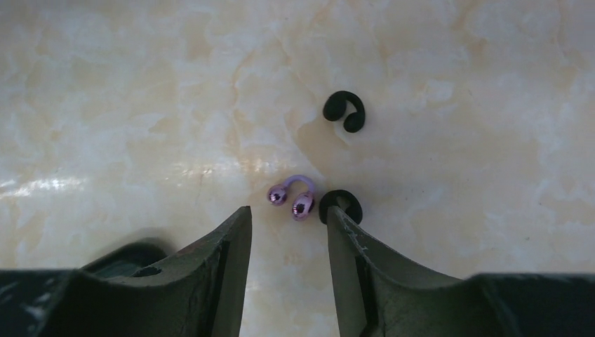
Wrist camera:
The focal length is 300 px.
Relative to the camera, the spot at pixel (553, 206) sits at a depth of 18.8 cm.
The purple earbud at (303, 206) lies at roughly 18.2 cm from the camera.
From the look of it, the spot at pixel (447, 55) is 18.6 cm from the camera.
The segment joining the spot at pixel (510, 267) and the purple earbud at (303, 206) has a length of 13.8 cm.
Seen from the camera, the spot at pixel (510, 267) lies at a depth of 19.1 cm.
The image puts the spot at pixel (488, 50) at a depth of 18.5 cm.
